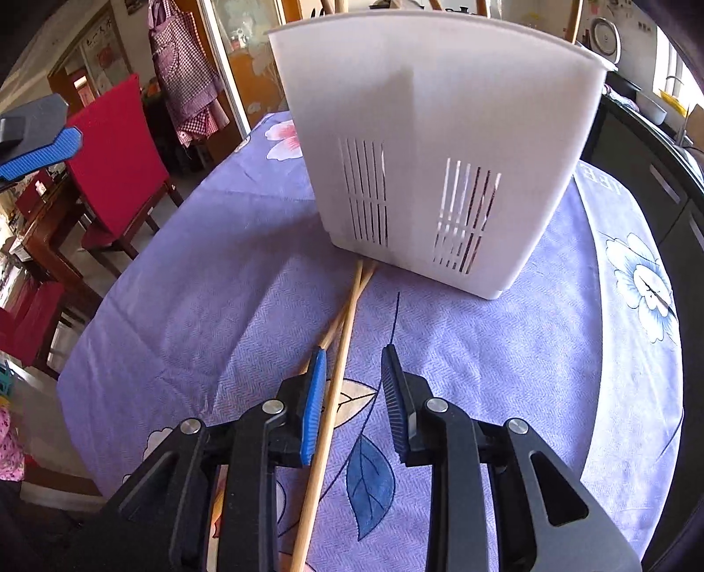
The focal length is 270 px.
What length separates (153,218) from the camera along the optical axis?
4.966ft

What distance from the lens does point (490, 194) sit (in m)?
0.101

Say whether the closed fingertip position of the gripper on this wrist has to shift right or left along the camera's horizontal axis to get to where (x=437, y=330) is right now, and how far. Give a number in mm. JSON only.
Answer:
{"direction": "right", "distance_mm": 52}

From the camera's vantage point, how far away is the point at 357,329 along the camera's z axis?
6.57 inches

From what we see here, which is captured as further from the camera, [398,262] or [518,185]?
[398,262]

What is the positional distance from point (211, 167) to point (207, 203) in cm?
198.2

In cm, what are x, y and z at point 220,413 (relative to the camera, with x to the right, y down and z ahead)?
(-8.2, 7.8, 14.5)

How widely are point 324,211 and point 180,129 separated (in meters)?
1.289

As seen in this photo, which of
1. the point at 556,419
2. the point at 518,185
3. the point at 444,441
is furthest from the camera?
the point at 556,419

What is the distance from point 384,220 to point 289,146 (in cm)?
24.1

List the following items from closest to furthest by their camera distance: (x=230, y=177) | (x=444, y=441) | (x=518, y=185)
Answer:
(x=444, y=441), (x=518, y=185), (x=230, y=177)

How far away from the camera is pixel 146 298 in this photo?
8.09 inches

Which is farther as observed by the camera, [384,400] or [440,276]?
[440,276]

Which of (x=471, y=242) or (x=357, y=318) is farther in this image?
(x=357, y=318)

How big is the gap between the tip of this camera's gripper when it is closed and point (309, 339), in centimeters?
4.7

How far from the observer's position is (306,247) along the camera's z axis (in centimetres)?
20.9

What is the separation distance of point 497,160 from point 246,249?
0.197m

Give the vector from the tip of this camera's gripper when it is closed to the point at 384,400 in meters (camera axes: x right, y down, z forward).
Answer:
(0.018, 0.025, 0.013)

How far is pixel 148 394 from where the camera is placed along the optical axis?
0.507 ft

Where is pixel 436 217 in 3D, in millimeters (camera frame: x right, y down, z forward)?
(44, -37, 129)

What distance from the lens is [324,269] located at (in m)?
0.195

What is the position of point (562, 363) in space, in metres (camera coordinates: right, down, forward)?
(0.140, 0.048, 0.133)

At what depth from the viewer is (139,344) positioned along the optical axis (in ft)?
0.588

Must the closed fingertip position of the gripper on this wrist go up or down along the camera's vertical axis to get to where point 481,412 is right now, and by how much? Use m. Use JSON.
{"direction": "down", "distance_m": 0.032}

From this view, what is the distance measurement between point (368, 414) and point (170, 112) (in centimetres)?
139.2

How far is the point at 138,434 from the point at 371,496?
174mm

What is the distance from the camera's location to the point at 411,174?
0.378 feet
